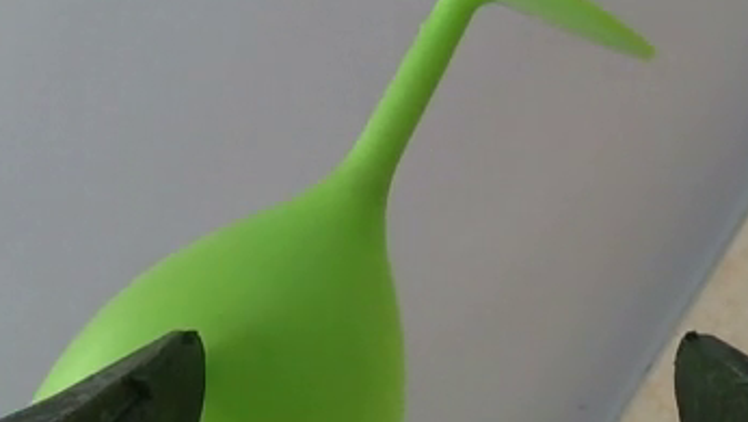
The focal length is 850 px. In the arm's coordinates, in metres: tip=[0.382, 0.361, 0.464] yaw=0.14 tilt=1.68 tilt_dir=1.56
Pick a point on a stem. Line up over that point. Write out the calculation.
Stem: pixel (375, 154)
Spot straight below the gripper: below the image
Offset right in the image ~ -0.002 m
Offset up in the image ~ 0.044 m
Image right, in the arm's axes = (cos(yaw), sin(yaw)) = (cos(0.14), sin(0.14)) = (0.990, 0.140)
Image up, in the arm's axes = (-sin(yaw), cos(yaw)) = (-0.140, 0.990)
Move = offset right * image right + offset up * image up = -0.002 * (0.990, 0.140) + 0.044 * (-0.140, 0.990) = (-0.008, 0.043) m
New position = tip + move = (0.382, 0.361) + (-0.008, 0.043) = (0.374, 0.404) m
Distance to move = sqrt((-0.008)**2 + 0.043**2) = 0.044 m
Lined up already (within 0.02 m)? 0.044 >= 0.02, so no
